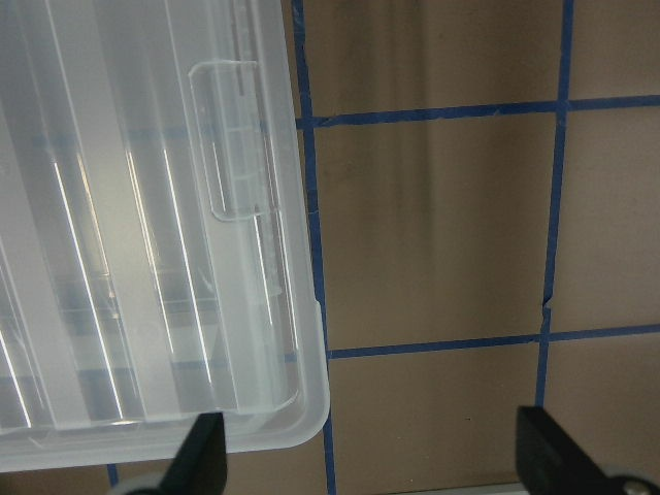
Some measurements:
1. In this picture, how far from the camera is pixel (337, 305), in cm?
That's 48.9 centimeters.
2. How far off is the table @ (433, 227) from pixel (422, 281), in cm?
Straight line: 5.7 centimeters.
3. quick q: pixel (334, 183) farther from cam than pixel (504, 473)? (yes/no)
no
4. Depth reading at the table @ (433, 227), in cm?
The depth is 47.0 centimeters.
